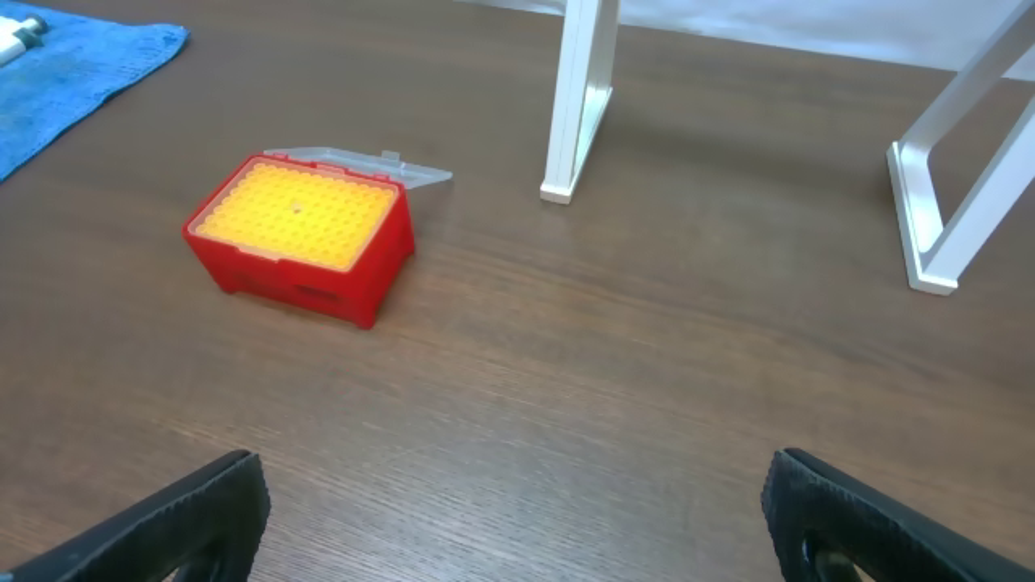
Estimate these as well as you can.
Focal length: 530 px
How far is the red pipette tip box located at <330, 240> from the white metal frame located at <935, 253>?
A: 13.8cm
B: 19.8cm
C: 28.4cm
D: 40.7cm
D
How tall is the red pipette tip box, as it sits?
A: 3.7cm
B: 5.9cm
B
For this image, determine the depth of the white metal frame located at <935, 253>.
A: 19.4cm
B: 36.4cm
B
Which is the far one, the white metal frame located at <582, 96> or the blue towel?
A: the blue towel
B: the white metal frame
A
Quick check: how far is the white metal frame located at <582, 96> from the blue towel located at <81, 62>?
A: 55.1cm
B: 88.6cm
A
